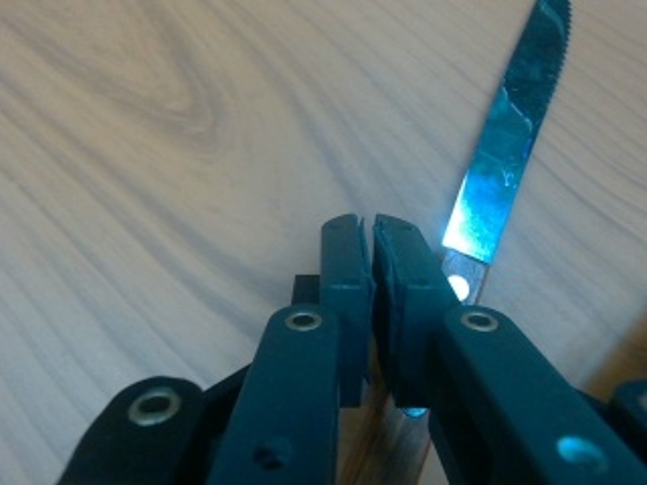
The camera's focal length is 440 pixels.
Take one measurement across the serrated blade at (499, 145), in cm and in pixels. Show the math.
Real size ~ 1.3 cm
Edge pixels: (480, 138), (528, 156)
Size in pixels = sqrt((528 - 480)**2 + (156 - 138)**2) = 51 px
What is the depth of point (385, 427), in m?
0.088
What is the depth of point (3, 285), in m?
0.110
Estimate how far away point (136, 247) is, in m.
0.113
